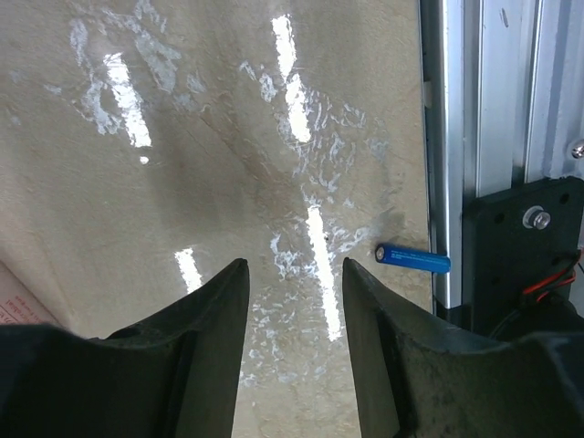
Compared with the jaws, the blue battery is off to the right.
